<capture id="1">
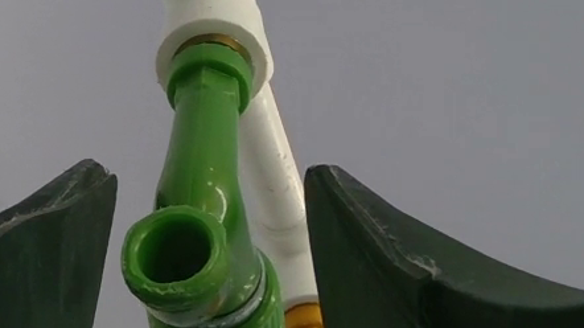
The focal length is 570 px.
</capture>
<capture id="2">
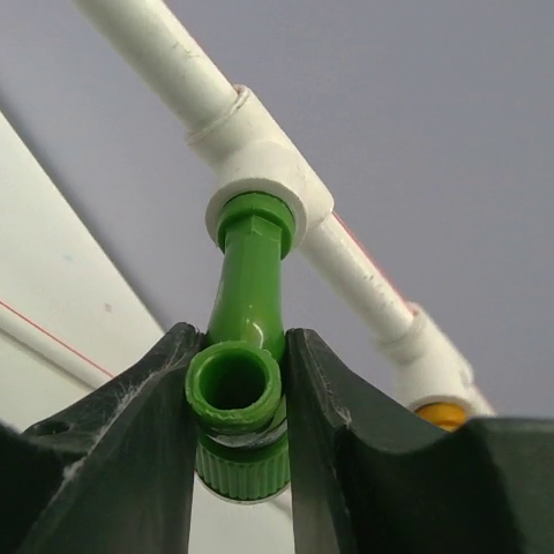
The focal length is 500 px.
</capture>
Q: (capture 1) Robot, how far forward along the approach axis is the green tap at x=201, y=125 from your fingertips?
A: 9 mm
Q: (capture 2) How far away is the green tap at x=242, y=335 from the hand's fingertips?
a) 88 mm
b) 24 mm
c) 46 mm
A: b)
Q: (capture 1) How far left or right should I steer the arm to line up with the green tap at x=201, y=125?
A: 2 mm left
